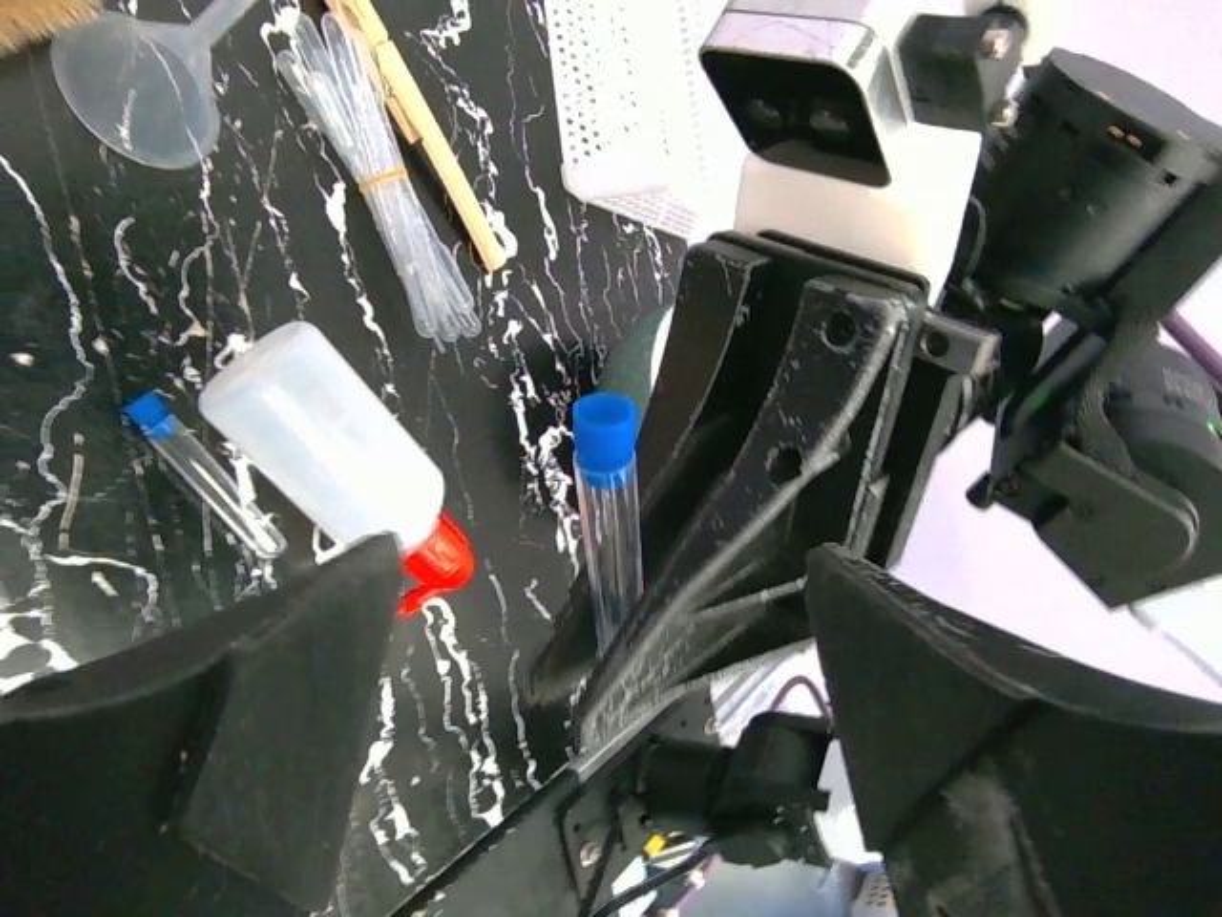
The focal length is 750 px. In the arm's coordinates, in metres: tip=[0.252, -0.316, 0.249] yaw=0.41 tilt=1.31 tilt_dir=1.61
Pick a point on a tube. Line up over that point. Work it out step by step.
Tube: pixel (172, 440)
Spot straight below the gripper: (109, 600)
Gap right in the picture ≈ 0.010 m
Gap up in the picture ≈ 0.065 m
Picture right, in the arm's axes = (cos(yaw), sin(yaw)) = (cos(0.41), sin(0.41)) = (0.917, 0.399)
Picture up, in the arm's axes = (-sin(yaw), cos(yaw)) = (-0.399, 0.917)
Move = gap right · picture right + gap up · picture up = 0.010 · (0.917, 0.399) + 0.065 · (-0.399, 0.917) = (-0.017, 0.064) m
Goal = tip + move = (0.252, -0.316) + (-0.017, 0.064) = (0.235, -0.252) m
Length of the move = √((-0.017)² + 0.064²) = 0.066 m
Lined up already (within 0.02 m)? 0.066 ≥ 0.02, so no
